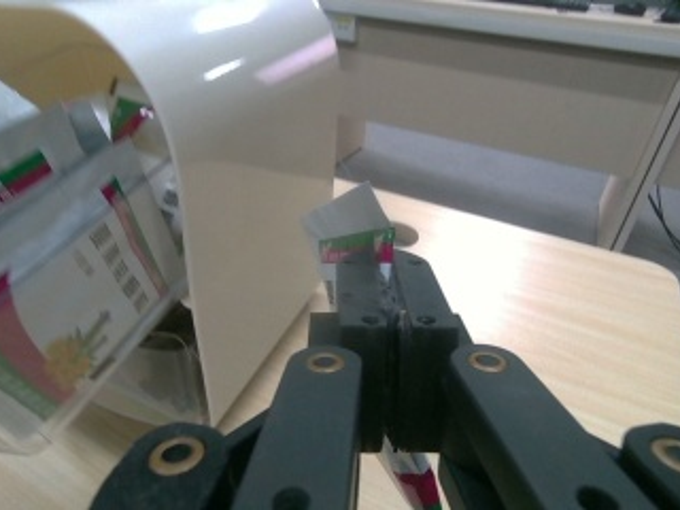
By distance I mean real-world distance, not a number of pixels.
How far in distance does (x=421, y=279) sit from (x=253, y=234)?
0.133 meters

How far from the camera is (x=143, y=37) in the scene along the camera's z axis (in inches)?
5.66

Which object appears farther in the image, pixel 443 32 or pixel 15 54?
pixel 443 32

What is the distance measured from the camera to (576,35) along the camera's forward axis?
121.3cm

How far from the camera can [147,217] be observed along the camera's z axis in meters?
0.160

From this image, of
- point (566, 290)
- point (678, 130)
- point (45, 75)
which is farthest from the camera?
point (678, 130)

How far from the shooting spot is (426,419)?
81 millimetres

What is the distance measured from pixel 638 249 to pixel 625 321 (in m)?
1.586

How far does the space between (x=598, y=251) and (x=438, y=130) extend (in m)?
1.152

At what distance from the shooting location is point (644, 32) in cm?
116.3

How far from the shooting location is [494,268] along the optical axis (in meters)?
0.404

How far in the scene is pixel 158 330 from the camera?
20.5 centimetres

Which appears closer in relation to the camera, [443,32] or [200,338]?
[200,338]

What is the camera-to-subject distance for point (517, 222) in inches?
68.69

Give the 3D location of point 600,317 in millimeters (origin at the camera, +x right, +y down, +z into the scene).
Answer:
(201, 48, 357)

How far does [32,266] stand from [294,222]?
148mm

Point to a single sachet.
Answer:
(349, 243)

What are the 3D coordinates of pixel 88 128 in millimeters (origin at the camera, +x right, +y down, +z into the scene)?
(-73, -37, 133)
